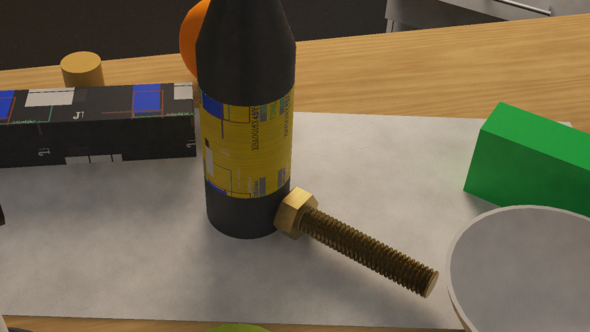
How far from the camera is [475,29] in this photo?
703 millimetres

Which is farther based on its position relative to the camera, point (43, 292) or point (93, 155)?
point (93, 155)

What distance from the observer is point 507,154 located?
0.476m

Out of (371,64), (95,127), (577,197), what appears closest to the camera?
(577,197)

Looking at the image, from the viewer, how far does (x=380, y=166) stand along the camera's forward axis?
53.4 centimetres

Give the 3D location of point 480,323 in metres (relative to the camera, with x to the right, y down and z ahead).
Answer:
(0.114, 0.097, 0.417)

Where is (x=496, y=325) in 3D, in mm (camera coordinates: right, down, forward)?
(126, 99, 421)

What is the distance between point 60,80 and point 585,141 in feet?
1.439

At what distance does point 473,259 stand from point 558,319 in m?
0.063

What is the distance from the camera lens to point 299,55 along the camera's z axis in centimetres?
65.2

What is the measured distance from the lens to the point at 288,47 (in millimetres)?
390

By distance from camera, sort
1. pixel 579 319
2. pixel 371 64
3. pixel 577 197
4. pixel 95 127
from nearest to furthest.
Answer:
pixel 579 319
pixel 577 197
pixel 95 127
pixel 371 64

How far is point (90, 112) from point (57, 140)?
0.106 ft

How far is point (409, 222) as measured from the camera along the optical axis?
1.605ft

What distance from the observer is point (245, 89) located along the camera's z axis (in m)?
0.387

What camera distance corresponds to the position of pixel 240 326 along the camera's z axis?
34.1cm

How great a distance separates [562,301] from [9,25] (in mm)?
1913

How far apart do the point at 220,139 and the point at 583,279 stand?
25.0cm

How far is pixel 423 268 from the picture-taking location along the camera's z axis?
1.409 feet

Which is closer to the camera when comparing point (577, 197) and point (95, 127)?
point (577, 197)

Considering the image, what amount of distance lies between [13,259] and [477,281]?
306mm

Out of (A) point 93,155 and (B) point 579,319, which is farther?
(A) point 93,155

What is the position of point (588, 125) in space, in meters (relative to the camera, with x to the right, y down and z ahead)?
(0.254, -0.035, 0.586)
